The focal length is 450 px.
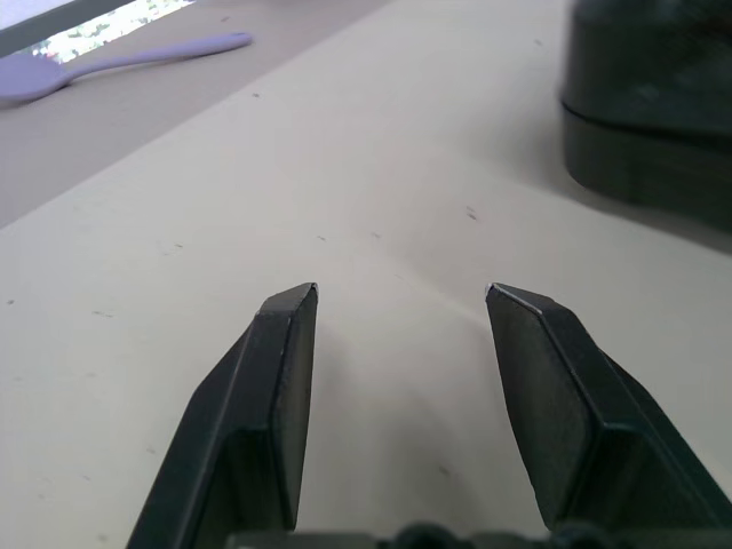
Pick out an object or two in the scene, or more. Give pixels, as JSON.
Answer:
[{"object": "case", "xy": [653, 103]}]

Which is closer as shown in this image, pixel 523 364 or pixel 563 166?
pixel 523 364

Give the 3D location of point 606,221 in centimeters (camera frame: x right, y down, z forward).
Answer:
(8.1, -1.9, 15.0)

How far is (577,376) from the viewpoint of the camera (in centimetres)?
6.5

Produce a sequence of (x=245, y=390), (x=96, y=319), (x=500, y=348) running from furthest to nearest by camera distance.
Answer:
1. (x=96, y=319)
2. (x=500, y=348)
3. (x=245, y=390)

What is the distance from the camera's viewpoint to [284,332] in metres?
0.072

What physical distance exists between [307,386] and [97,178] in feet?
0.726

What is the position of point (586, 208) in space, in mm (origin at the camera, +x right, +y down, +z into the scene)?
(76, -23, 154)

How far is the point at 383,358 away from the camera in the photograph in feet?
0.333

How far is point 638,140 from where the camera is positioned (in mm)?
134

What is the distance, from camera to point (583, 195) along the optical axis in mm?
159

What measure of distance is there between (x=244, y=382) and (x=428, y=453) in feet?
0.129

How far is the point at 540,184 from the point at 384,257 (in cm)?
6.7

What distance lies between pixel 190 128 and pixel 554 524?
0.256 m

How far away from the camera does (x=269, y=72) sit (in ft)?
0.945

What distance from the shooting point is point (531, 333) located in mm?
77

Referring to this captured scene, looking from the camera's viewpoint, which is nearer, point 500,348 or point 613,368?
point 613,368

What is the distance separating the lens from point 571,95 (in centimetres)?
14.5
